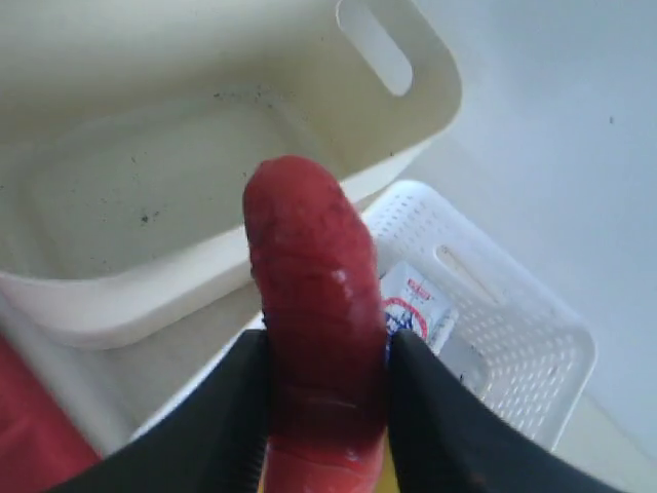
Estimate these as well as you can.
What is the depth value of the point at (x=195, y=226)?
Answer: 33.5 centimeters.
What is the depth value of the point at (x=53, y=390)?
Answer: 27.0 centimeters.
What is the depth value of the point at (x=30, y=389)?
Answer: 26.1 centimeters.
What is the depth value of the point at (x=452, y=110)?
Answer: 25.6 centimeters.
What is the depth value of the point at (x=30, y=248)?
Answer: 30.0 centimeters.
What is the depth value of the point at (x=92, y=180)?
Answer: 33.0 centimeters.
